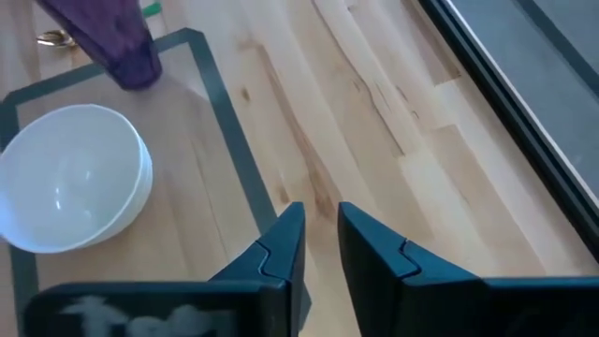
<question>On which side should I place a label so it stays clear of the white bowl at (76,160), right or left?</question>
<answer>right</answer>
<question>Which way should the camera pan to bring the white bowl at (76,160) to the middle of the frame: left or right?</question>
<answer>left</answer>
